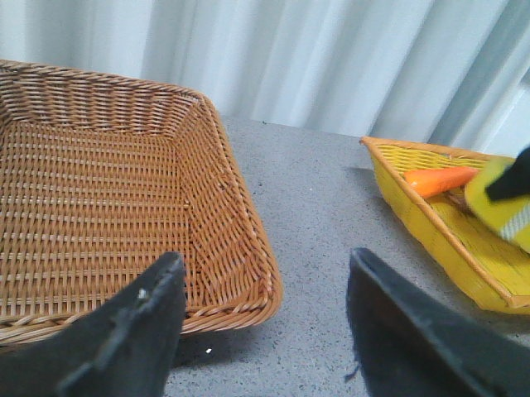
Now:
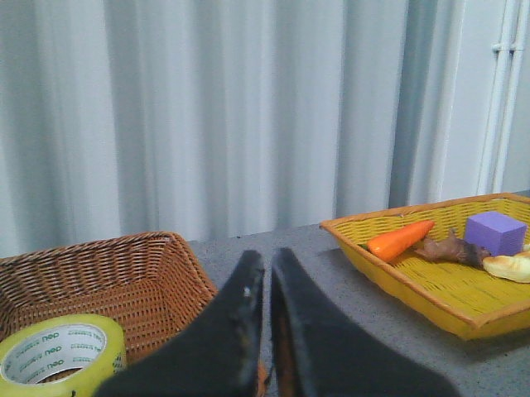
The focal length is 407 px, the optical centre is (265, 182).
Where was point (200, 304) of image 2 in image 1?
[219, 185]
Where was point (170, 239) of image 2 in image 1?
[198, 101]
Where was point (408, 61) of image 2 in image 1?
out of view
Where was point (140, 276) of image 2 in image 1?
[156, 131]
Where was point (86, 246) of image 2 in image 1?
[105, 77]
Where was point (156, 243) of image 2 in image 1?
[183, 101]
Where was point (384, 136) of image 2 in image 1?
[458, 63]
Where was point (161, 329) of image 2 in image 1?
[169, 195]
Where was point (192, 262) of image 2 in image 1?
[219, 135]
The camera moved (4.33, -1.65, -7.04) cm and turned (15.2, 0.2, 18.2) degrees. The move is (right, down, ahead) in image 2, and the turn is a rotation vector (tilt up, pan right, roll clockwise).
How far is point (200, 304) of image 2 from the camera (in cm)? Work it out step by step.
Same point in image 1: (219, 185)
Lens distortion: small
Without the rotation = (219, 185) rotated by (-15.2, -0.2, -18.2) degrees = (237, 309)
Shift in x = 237 - 200 = 37 px
Pixels from centre = 237 - 265 = -28 px
Depth = (focal length * move right - pixels from centre * move ahead) / shift = (407 * 4.33 - (-28) * (-7.04)) / 37 = (1762.31 - 197.12) / 37 = 1565.19 / 37 = 42.3 cm
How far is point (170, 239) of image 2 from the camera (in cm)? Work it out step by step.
Same point in image 1: (198, 101)
Lens distortion: small
Without the rotation = (198, 101) rotated by (-15.2, -0.2, -18.2) degrees = (192, 233)
Shift in x = 192 - 170 = 22 px
Pixels from centre = 192 - 265 = -73 px
Depth = (focal length * move right - pixels from centre * move ahead) / shift = (407 * 4.33 - (-73) * (-7.04)) / 22 = (1762.31 - 513.92) / 22 = 1248.39 / 22 = 56.7 cm
